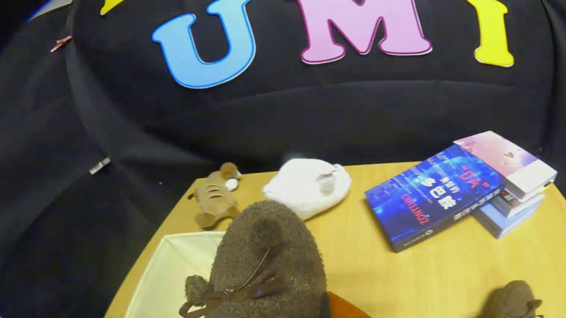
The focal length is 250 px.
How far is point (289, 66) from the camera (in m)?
0.590
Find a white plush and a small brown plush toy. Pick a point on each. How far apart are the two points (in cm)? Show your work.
White plush: pixel (309, 186), depth ≈ 51.1 cm
Small brown plush toy: pixel (214, 197), depth ≈ 64.4 cm
Difference across the image ≈ 27.0 cm
Depth difference = 64.4 - 51.1 = 13.3 cm
Total distance = sqrt(difference across the image^2 + depth difference^2) = sqrt(27.0^2 + 13.3^2) = 30.1 cm
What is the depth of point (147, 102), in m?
0.674
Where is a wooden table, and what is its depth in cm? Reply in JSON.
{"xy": [431, 275], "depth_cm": 38.0}
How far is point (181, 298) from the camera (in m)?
0.361
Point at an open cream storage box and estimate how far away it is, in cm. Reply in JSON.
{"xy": [153, 313], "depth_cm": 28.3}
